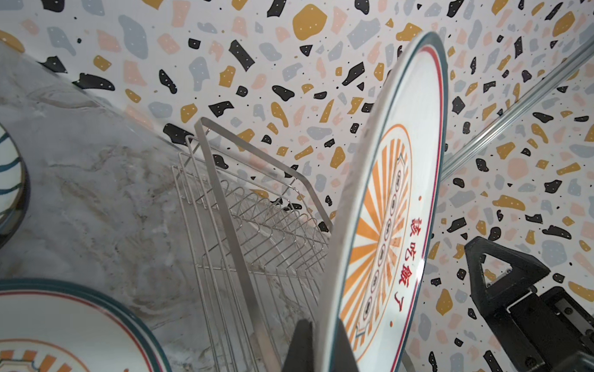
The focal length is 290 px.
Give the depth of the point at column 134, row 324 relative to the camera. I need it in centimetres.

26.8 centimetres

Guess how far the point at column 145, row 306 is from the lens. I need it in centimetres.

32.4 centimetres

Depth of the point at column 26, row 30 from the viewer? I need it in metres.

0.430 metres

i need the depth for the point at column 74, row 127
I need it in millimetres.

404 millimetres

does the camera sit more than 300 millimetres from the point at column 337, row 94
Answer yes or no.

yes

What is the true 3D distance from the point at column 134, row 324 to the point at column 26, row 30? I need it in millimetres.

431 millimetres

